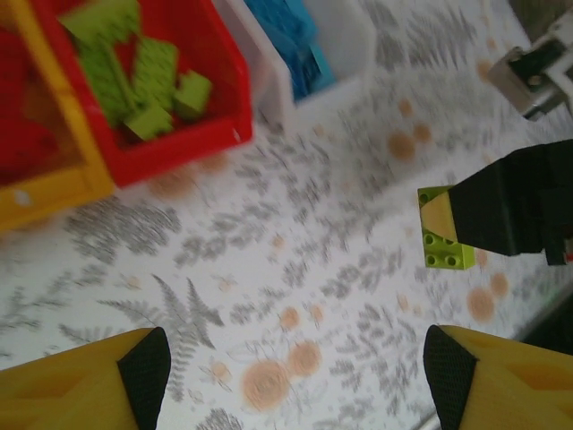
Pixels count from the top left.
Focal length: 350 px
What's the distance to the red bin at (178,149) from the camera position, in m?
~0.275 m
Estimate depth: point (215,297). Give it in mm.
~297 mm
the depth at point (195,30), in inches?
~11.5 in
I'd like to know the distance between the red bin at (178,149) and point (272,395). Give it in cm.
~21.9 cm
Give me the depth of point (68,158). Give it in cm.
~27.9 cm
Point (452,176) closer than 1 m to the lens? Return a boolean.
True
